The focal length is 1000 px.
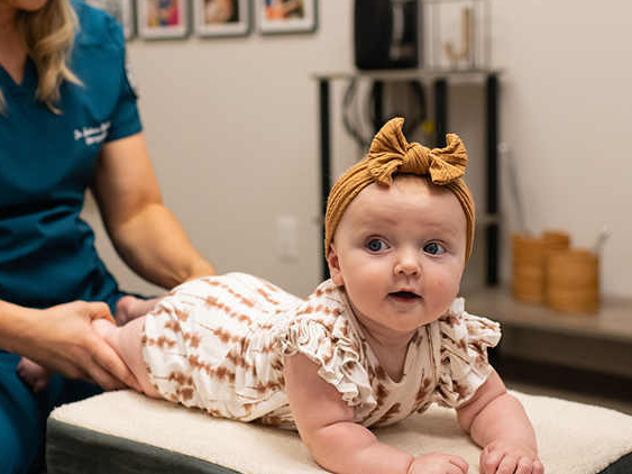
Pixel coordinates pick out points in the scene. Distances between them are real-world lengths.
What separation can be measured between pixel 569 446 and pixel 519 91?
5.53 feet

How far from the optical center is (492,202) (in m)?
2.60

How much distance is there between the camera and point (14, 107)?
1399 mm

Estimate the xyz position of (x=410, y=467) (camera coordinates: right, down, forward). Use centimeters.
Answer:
(9, 22, 95)

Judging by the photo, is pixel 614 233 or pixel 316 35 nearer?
pixel 614 233

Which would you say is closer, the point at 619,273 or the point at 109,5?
the point at 619,273

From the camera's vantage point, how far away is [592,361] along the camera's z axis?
254 cm

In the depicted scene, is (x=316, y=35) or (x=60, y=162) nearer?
(x=60, y=162)

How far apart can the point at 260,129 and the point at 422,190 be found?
7.54 ft

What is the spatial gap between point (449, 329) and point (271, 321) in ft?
0.67

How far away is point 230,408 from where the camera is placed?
1118mm

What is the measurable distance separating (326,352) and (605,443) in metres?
0.32

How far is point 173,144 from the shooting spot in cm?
345

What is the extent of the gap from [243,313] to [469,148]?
1670 millimetres

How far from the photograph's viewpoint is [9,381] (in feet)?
4.26

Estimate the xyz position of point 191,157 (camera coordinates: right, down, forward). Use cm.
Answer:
(-43, -27, 340)

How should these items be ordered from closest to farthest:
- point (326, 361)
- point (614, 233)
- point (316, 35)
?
point (326, 361)
point (614, 233)
point (316, 35)

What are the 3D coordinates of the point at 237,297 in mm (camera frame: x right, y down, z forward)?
(-93, 71, 1178)

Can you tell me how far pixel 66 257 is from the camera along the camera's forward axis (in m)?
1.46

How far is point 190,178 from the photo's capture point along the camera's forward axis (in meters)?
3.42

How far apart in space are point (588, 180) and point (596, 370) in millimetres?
471

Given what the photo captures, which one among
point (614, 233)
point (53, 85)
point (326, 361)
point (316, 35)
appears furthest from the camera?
point (316, 35)

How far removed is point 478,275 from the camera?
8.85 feet
